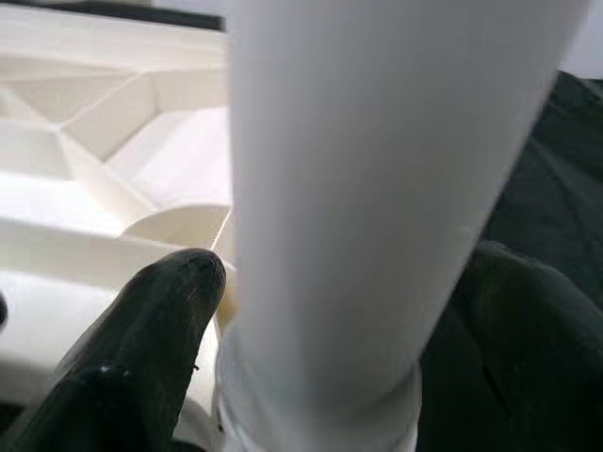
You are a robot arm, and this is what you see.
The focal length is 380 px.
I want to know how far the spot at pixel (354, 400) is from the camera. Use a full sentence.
The depth of the spot at pixel (354, 400) is 7.0 centimetres.

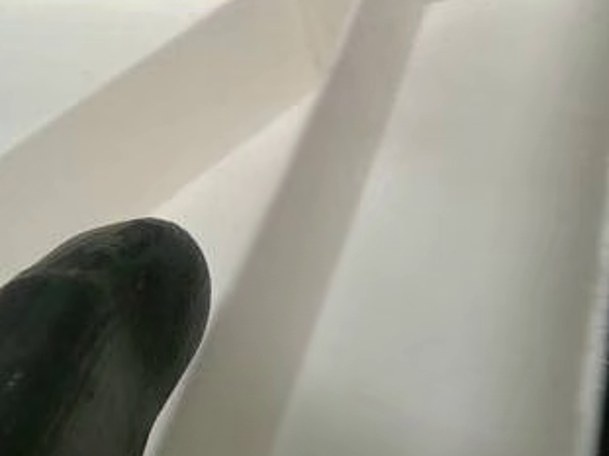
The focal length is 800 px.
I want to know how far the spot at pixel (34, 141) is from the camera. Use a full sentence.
The depth of the spot at pixel (34, 141) is 16.9 centimetres.

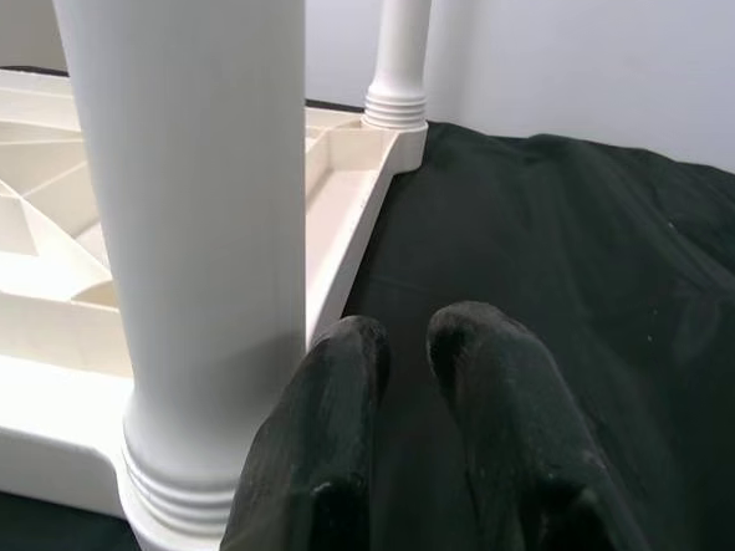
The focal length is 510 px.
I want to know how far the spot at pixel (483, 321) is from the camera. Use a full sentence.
The depth of the spot at pixel (483, 321) is 8.6 centimetres.

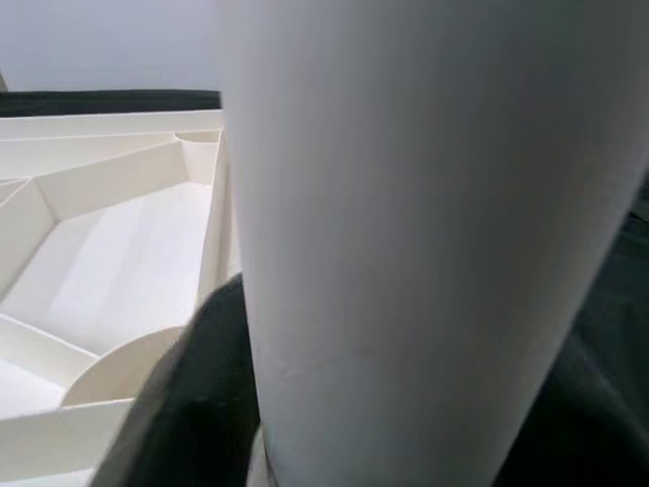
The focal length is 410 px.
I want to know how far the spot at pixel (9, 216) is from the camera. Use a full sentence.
The depth of the spot at pixel (9, 216) is 23.9 centimetres.

